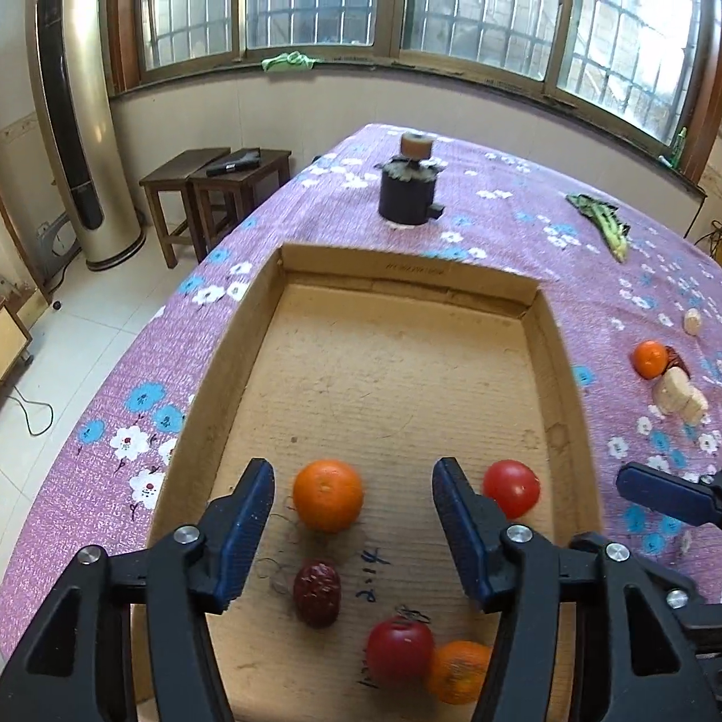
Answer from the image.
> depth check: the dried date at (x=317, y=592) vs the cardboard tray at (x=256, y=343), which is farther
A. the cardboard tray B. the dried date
A.
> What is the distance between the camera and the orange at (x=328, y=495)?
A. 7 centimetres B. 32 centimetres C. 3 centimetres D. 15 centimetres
D.
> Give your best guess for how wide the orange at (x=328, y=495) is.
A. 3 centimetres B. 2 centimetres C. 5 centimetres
A.
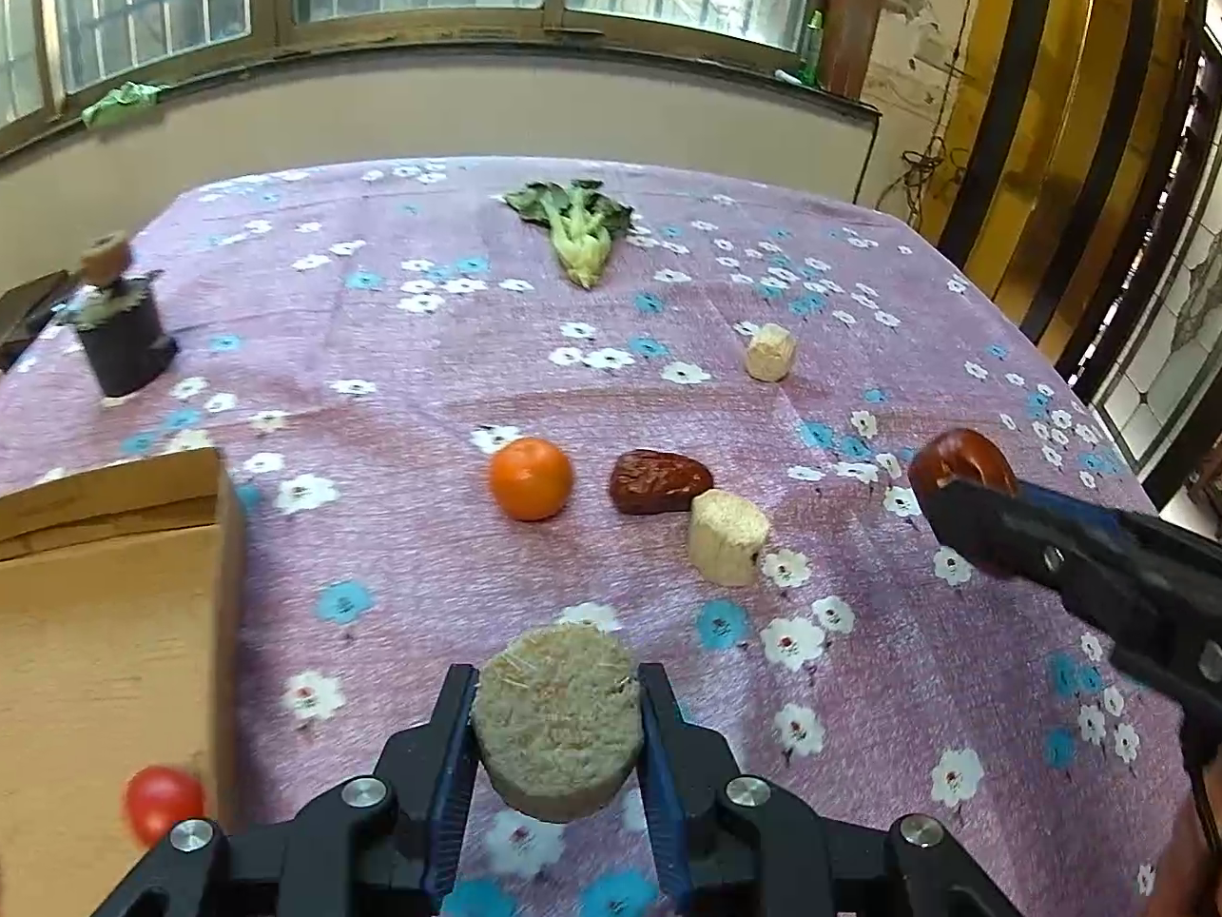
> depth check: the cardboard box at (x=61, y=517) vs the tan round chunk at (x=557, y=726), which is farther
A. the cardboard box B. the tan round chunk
A.
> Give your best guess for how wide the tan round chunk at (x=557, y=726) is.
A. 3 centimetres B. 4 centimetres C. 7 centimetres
A.
